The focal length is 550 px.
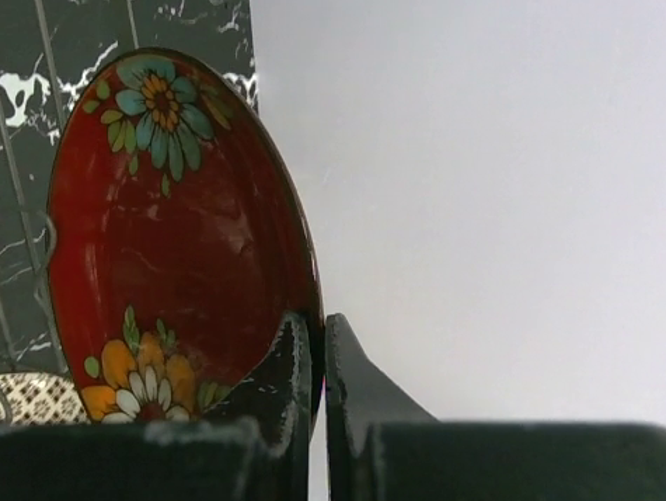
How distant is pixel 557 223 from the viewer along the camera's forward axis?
425mm

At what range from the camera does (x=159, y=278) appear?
0.200m

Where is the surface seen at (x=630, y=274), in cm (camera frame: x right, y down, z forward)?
(22.2, 1.8, 41.1)

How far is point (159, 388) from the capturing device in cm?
20.6

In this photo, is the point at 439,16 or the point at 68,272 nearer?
the point at 68,272

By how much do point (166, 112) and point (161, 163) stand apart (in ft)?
0.058

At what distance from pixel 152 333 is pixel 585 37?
0.345 m

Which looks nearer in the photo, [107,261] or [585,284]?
[107,261]

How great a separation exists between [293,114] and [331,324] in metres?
0.403

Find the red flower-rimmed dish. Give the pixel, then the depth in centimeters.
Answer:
(173,242), 19.2 centimeters

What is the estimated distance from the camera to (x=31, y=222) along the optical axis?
12.18 inches

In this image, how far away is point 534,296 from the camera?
0.451 meters

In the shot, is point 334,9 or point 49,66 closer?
point 49,66

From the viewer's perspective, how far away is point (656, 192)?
38.6 cm

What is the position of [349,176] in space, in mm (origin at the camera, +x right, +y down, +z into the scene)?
(15, -67, 495)

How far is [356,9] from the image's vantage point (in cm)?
44.3

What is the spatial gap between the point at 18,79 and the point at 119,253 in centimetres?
15.8

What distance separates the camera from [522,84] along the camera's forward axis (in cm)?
40.5
